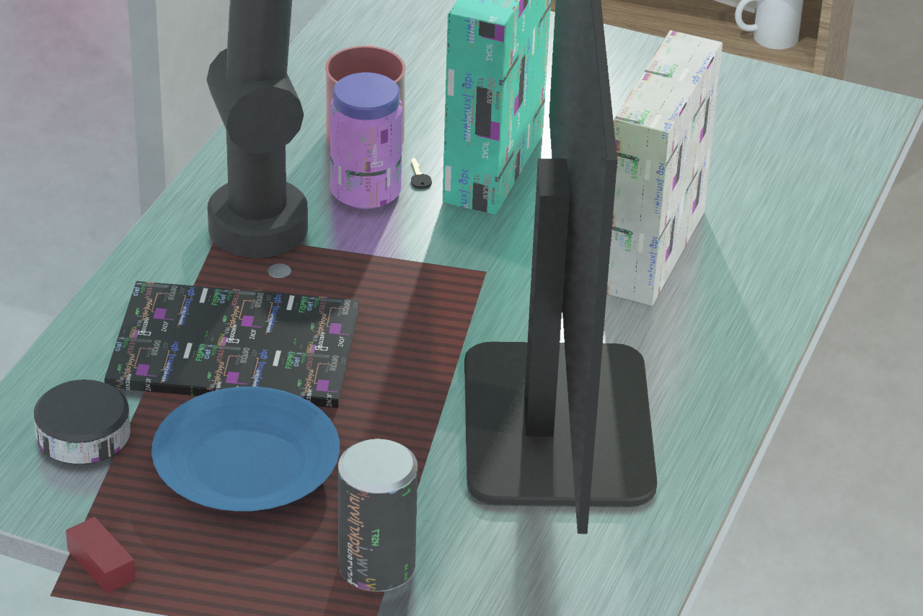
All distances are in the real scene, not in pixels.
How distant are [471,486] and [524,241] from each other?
14.95 inches

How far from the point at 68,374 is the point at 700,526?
1.994ft

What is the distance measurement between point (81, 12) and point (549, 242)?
8.429ft

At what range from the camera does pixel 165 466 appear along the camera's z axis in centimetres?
228.9

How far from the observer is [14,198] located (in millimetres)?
4177

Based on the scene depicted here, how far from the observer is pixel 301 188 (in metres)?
2.65

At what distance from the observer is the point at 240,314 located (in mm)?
2471

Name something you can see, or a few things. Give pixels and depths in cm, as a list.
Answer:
- coin (279, 271): 254.0 cm
- box (492, 97): 254.1 cm

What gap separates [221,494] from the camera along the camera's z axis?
228.3 centimetres

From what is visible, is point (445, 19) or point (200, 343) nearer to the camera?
point (200, 343)

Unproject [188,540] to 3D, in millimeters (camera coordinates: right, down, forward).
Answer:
(-237, 202, 2241)

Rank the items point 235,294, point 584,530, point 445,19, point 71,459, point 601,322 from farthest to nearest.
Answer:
point 445,19
point 235,294
point 71,459
point 584,530
point 601,322

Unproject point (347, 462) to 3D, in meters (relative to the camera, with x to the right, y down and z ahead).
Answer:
(-0.094, 0.128, 2.145)

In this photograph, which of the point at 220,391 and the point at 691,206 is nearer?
the point at 220,391

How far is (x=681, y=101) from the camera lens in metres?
2.43

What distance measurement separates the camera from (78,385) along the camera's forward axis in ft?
7.70

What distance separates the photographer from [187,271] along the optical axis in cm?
254.0

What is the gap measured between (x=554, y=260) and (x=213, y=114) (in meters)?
1.67
